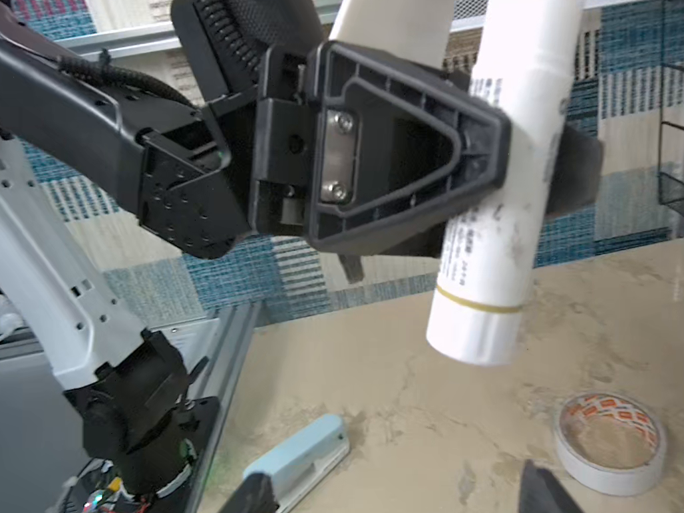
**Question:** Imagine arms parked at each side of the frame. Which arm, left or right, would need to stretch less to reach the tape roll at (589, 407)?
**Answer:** Right.

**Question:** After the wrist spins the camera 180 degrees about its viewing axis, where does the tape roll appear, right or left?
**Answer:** Left.

